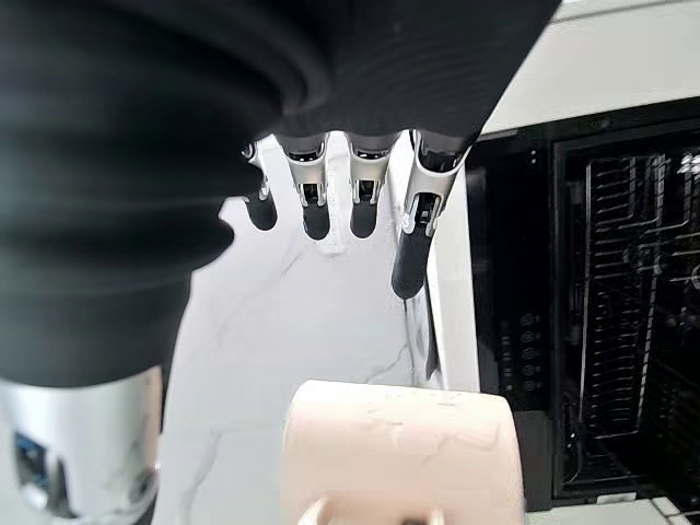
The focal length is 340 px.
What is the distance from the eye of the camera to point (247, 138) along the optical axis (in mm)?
63

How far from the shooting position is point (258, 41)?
51 millimetres

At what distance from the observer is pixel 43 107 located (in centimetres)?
4.2

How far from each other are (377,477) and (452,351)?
1.165 ft

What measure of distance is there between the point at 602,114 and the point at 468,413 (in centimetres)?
42.9

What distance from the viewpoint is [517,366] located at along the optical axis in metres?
0.489

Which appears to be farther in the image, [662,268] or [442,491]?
[662,268]

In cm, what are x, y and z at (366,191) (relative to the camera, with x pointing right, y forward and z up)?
(1.6, 16.6, 4.4)

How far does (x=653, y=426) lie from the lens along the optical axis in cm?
51.5

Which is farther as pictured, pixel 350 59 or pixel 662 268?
pixel 662 268

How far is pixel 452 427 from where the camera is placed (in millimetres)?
112

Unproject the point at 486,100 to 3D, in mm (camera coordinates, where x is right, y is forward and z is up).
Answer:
(34, 76, 41)

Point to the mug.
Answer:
(398, 447)

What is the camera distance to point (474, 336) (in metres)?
0.453

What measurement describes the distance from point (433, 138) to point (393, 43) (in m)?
0.043

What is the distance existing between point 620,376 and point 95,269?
0.662 metres

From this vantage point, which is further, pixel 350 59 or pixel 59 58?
pixel 350 59

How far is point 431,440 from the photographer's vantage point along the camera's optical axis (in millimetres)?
112
